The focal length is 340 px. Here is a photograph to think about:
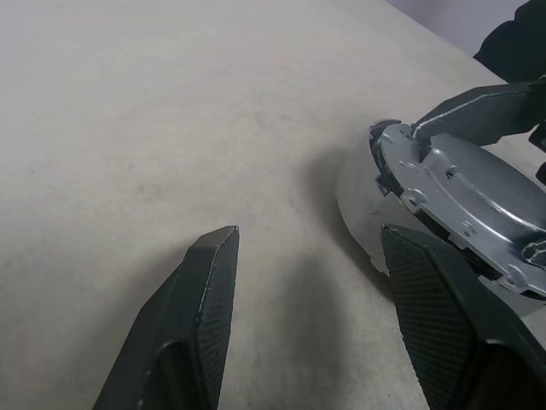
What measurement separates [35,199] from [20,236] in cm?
1.4

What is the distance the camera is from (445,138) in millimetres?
131

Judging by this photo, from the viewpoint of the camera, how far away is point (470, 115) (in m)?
0.14

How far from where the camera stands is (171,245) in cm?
10.9

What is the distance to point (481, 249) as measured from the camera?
0.09 m

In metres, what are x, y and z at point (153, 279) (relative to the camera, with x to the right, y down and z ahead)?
(-0.035, 0.021, 0.099)

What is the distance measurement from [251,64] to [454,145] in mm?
135

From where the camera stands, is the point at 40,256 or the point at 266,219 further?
the point at 266,219

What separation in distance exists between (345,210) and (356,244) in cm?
2.0

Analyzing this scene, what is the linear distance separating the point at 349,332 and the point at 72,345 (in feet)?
0.26

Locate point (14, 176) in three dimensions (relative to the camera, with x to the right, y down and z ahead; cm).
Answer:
(-8.3, -1.0, 10.7)

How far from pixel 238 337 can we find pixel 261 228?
0.138 ft

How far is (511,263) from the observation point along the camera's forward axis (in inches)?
3.60

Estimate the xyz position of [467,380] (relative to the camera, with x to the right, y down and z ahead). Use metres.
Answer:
(0.036, 0.032, 0.061)

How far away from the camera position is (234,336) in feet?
0.31

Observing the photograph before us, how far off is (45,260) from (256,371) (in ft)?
0.22

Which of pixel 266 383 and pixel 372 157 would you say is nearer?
pixel 266 383

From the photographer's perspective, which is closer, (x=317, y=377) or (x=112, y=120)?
(x=317, y=377)

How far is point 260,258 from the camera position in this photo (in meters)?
0.12

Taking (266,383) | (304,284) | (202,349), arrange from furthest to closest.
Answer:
(304,284) > (266,383) > (202,349)

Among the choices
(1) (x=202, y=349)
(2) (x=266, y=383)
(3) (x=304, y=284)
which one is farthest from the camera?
(3) (x=304, y=284)

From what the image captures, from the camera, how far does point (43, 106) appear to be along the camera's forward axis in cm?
13.0

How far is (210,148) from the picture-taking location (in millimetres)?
146
